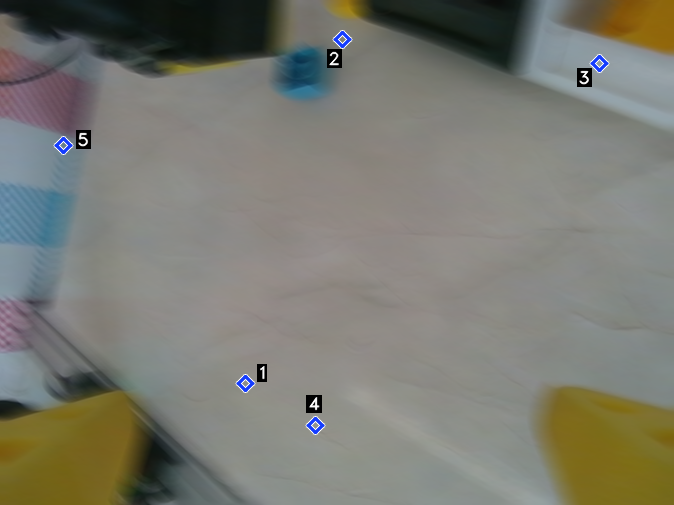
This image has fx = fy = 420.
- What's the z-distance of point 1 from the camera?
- From the viewpoint of this photo, point 1 is 35.8 centimetres away.
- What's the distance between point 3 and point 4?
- The segment joining point 3 and point 4 has a length of 28.4 centimetres.
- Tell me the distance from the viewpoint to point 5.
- Relative to the camera, point 5 sits at a depth of 62.1 centimetres.
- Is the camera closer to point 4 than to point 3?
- no
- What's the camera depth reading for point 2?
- Measured from the camera, point 2 is 32.7 centimetres away.
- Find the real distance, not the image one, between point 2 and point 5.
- The 3D distance between point 2 and point 5 comes to 50.8 centimetres.
